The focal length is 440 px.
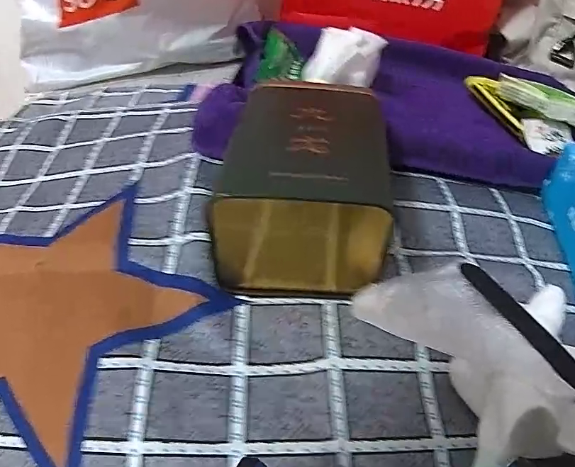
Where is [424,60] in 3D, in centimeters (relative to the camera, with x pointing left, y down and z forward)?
(-13.3, -19.4, 43.1)

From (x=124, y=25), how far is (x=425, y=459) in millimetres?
412

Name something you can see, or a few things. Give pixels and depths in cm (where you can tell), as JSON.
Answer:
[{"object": "grey checked bedcover", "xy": [322, 373], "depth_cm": 18.4}, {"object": "dark tissue box", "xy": [308, 188], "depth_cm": 18.0}, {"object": "purple towel", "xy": [429, 125]}, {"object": "pale glove", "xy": [493, 401]}]

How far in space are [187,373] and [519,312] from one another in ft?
0.52

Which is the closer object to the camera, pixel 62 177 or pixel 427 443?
pixel 427 443

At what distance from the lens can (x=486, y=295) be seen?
0.658 ft

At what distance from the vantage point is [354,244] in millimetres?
191

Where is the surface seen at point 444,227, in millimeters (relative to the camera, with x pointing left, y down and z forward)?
(-97, -6, 262)

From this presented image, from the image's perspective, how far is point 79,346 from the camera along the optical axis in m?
0.19

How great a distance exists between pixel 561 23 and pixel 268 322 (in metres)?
0.48

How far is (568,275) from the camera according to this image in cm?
24.1

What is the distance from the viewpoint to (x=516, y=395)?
0.436 feet

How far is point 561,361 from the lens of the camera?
0.16 meters

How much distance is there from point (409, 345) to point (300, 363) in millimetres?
54

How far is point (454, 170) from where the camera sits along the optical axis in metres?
0.29

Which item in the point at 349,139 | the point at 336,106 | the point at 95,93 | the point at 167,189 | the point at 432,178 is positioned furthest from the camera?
the point at 95,93

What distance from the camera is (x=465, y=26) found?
41.6 cm

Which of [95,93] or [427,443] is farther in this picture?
[95,93]
